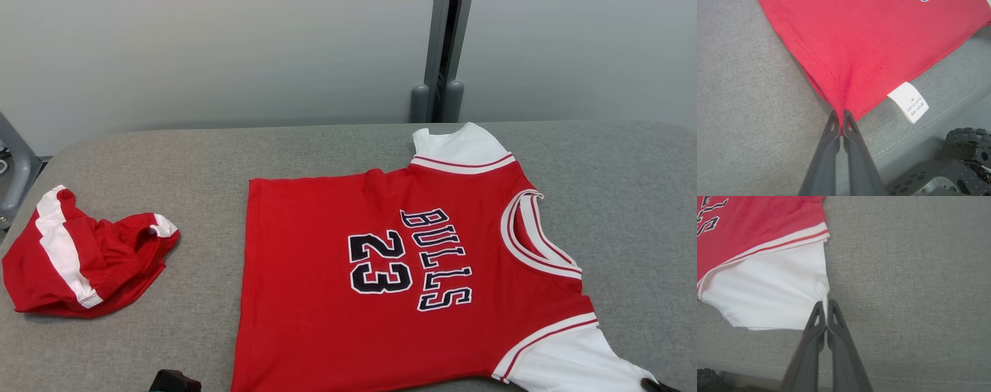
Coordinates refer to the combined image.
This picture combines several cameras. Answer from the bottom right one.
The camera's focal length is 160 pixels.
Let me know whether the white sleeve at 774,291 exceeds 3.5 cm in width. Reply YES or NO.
YES

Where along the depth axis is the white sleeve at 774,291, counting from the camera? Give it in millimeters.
Somewhere near 149 mm.

